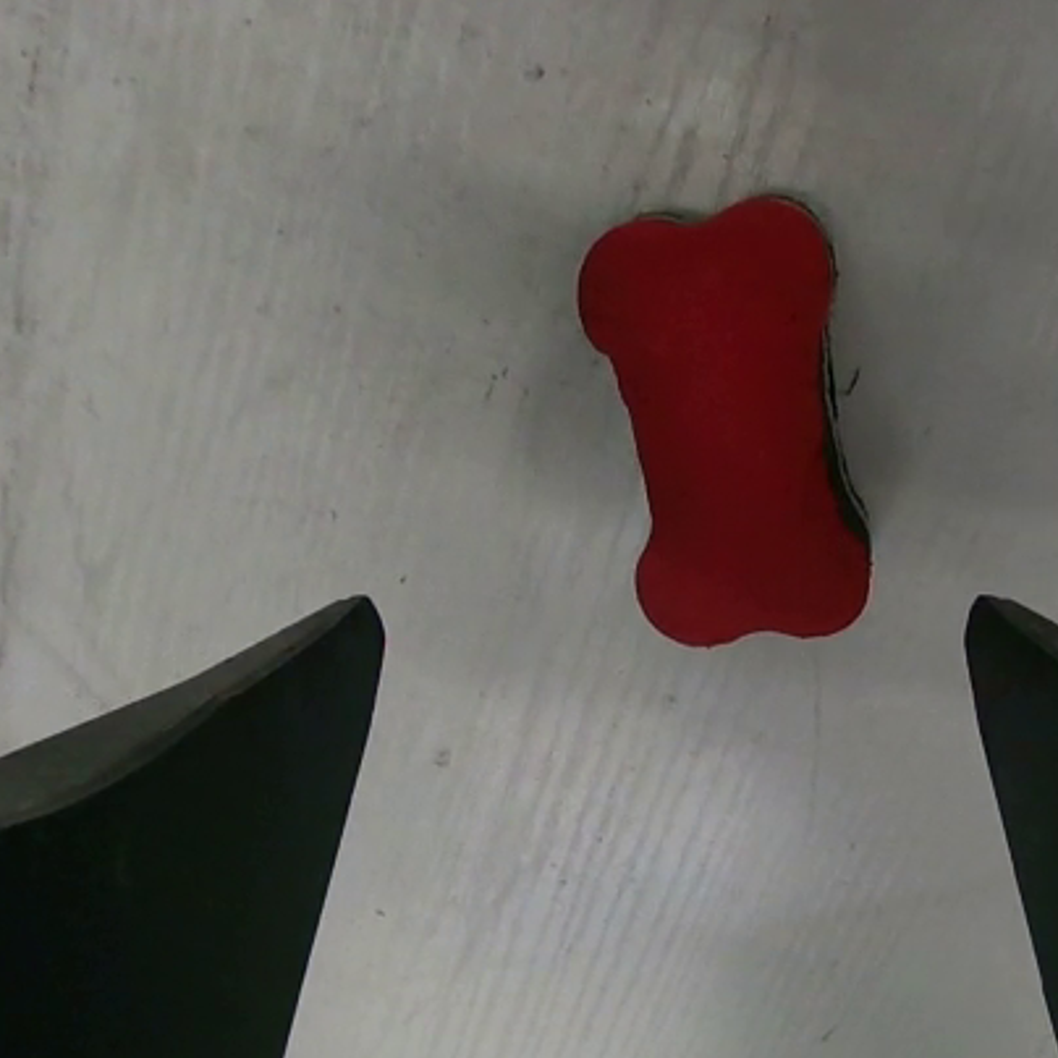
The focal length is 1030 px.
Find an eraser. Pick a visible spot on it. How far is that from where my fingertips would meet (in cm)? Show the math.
Where the fingertips would meet: at (669, 624), depth ≈ 14.9 cm
Eraser: at (724, 425), depth ≈ 15.5 cm
Ahead = object depth - fingertip depth = 15.5 - 14.9 = 0.6 cm
Right of the fingertips ≈ 0.8 cm
Down from the fingertips ≈ -2.9 cm
Distance = √(ahead² + right² + down²) = √(0.6² + 0.8² + (-2.9)²) = 3.1 cm
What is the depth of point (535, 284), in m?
0.175
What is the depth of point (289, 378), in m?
0.189
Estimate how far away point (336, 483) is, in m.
0.195
